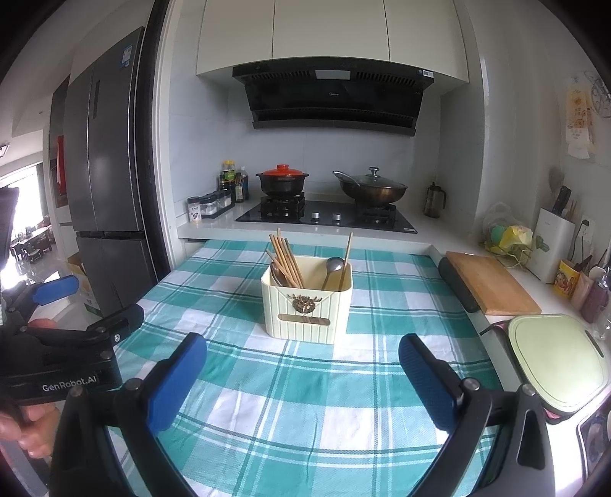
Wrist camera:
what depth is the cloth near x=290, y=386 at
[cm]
~35.2 cm

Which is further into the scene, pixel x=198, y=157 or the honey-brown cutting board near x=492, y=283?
pixel x=198, y=157

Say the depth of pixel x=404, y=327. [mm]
~474 mm

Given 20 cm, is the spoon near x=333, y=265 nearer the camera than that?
nope

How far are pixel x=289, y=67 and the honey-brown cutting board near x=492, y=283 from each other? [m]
~1.086 m

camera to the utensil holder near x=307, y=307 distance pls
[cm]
~40.6 cm

